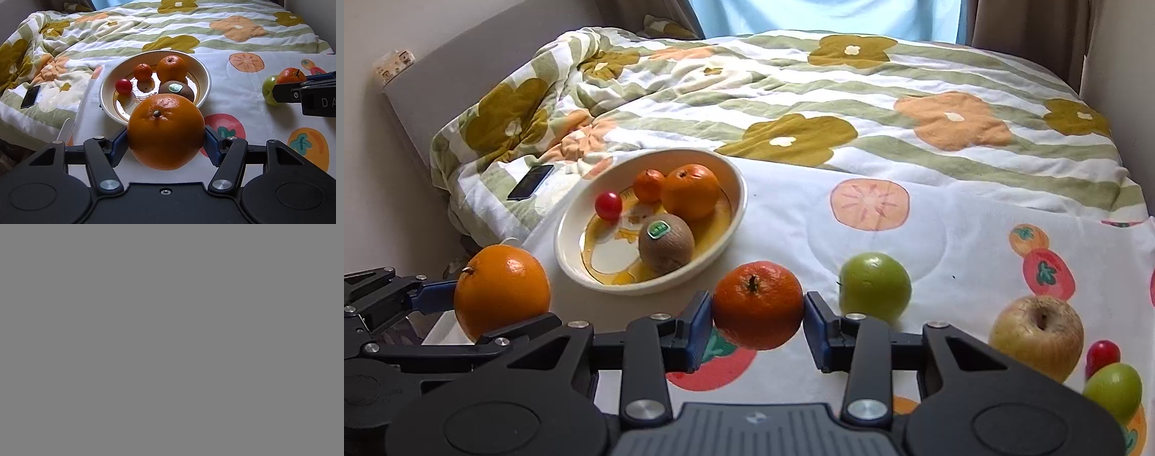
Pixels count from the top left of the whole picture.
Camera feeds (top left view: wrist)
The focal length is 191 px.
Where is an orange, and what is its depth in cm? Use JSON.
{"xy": [165, 130], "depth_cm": 11.7}
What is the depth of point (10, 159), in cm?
84.6
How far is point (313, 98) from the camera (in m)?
0.10
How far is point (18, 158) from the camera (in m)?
0.88
